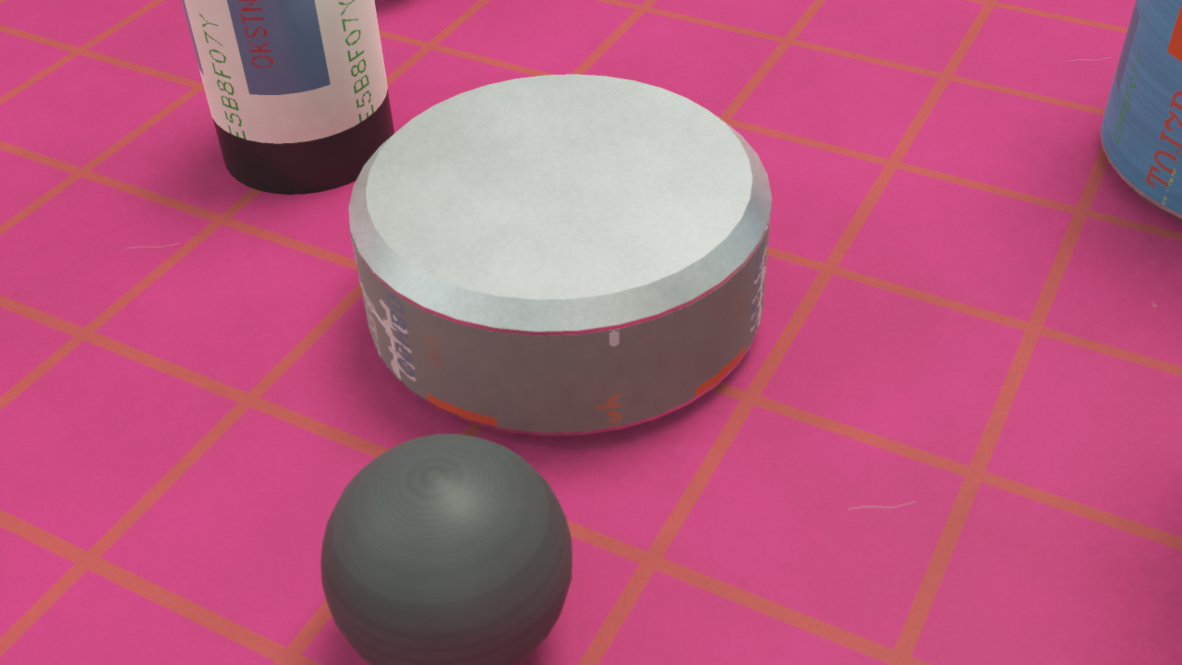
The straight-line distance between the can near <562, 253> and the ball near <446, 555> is 7.2 cm.
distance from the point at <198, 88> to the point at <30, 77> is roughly 5.0 cm
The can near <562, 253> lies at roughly 23.7 cm from the camera.
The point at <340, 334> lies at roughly 27.5 cm from the camera.
